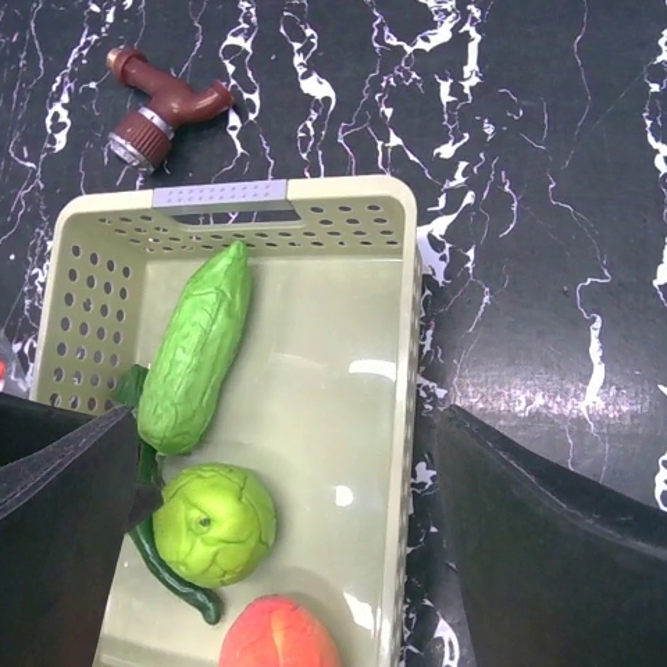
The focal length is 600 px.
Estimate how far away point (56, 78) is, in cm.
49.0
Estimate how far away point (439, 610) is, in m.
0.32
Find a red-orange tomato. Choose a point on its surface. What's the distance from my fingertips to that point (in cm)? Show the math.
Where the fingertips would meet: pixel (285, 417), depth ≈ 14.9 cm
Red-orange tomato: pixel (280, 632), depth ≈ 29.8 cm
Forward = object depth - fingertip depth = 29.8 - 14.9 = 14.9 cm
Right of the fingertips ≈ -0.5 cm
Down from the fingertips ≈ 12.7 cm
Total distance = √(forward² + right² + down²) = √(14.9² + (-0.5)² + 12.7²) = 19.6 cm
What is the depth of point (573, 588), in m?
0.08
